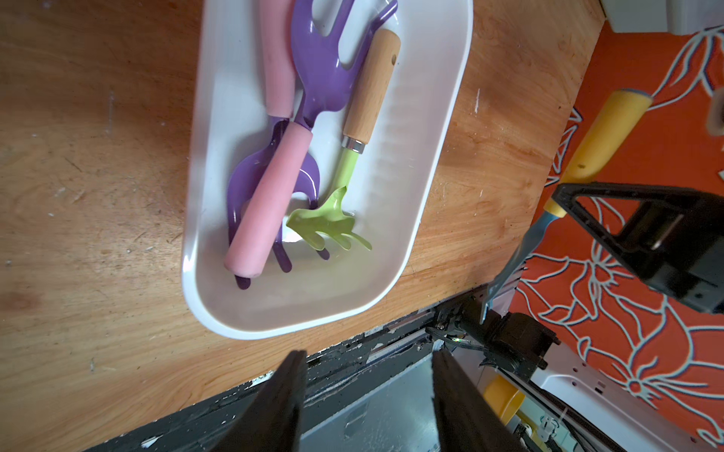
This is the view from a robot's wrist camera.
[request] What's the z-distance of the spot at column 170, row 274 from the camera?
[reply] around 6.7 in
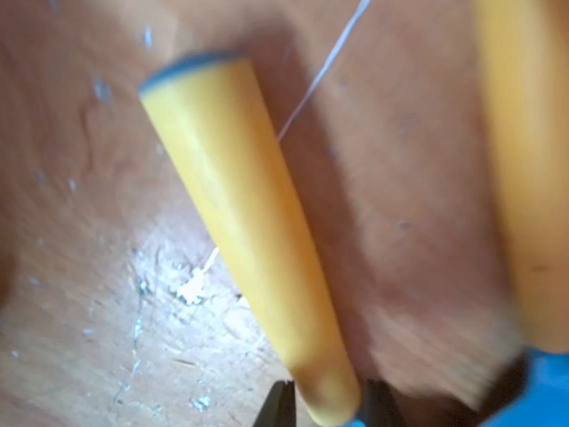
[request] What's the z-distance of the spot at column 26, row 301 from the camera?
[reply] around 4.8 in
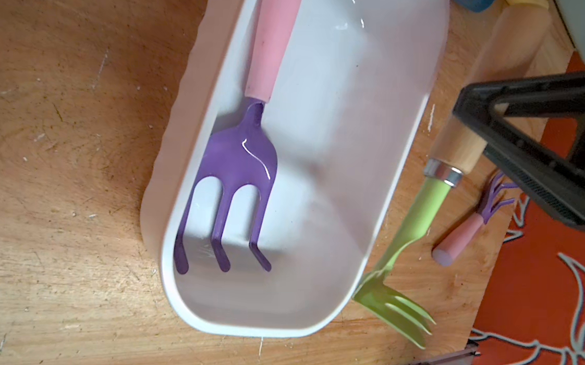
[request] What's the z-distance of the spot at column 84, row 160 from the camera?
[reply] around 6.9 in
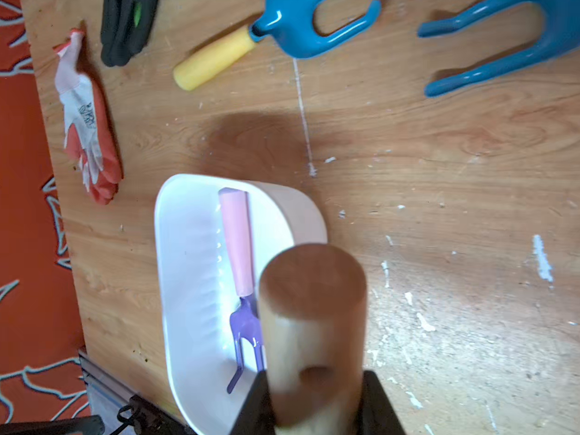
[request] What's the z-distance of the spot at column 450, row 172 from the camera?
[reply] around 7.8 in
